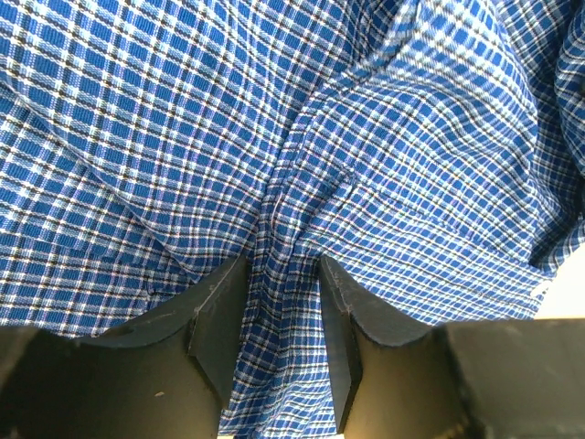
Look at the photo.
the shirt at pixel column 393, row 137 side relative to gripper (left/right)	right
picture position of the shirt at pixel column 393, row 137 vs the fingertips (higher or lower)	higher
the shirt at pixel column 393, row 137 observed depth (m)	0.15
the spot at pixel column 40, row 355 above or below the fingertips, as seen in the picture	below
